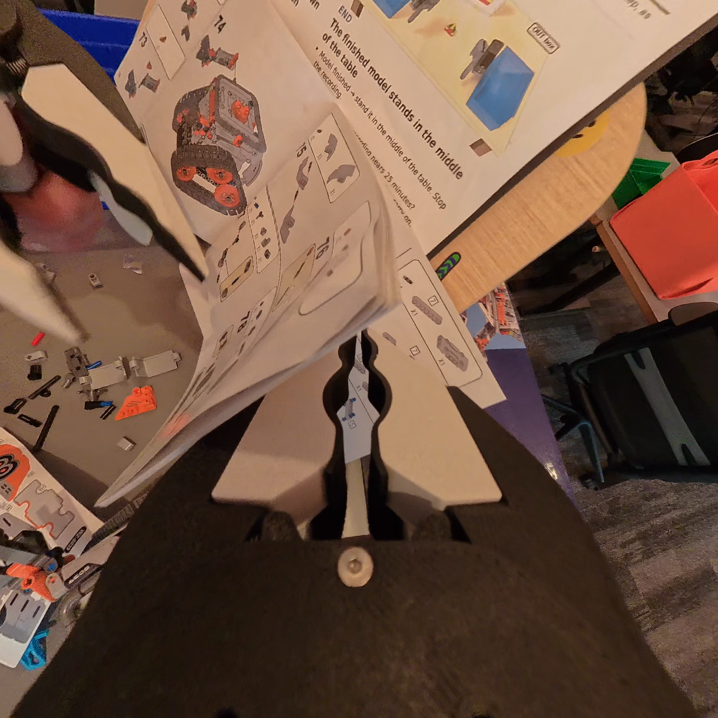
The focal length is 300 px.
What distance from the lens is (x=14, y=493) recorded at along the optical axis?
0.262 metres

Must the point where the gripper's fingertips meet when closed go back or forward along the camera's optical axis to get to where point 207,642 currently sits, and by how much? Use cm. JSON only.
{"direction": "back", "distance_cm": 11.1}

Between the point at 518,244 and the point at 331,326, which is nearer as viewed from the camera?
the point at 331,326

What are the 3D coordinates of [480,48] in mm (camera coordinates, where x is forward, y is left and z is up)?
(138, -56, 143)

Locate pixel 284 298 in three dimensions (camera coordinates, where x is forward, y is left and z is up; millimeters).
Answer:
(159, 39, 32)

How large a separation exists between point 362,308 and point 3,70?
188 mm

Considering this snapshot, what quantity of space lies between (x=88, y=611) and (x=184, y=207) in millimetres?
235

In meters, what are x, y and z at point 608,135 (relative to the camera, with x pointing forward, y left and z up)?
(0.126, -0.104, 0.093)

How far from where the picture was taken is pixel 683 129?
2700 millimetres

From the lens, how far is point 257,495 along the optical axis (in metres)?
0.064

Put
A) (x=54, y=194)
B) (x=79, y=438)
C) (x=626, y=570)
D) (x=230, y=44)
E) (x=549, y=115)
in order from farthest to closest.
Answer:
(x=626, y=570)
(x=79, y=438)
(x=230, y=44)
(x=54, y=194)
(x=549, y=115)

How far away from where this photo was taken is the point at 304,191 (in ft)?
0.569

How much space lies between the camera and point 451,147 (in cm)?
14.8

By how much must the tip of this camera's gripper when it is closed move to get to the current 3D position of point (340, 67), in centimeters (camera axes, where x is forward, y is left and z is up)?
(1.6, 1.1, 14.8)

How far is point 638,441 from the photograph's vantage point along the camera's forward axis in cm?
113.7

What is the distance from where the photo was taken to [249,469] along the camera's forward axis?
0.069 m

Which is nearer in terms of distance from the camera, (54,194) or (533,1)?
(533,1)

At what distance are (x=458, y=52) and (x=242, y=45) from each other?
136mm

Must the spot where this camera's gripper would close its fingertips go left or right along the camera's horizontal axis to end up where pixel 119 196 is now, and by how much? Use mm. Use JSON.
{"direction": "left", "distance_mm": 108}

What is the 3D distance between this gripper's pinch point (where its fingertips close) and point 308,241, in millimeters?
57

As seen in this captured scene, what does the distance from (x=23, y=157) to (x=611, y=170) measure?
0.857 ft

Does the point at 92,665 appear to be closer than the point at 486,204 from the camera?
Yes

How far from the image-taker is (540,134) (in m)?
0.131

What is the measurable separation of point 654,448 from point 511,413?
1.379 m

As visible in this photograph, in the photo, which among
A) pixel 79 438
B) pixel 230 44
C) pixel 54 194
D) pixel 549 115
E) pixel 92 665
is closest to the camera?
pixel 92 665

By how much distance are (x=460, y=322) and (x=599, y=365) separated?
55.24 inches

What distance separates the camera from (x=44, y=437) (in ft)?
1.003
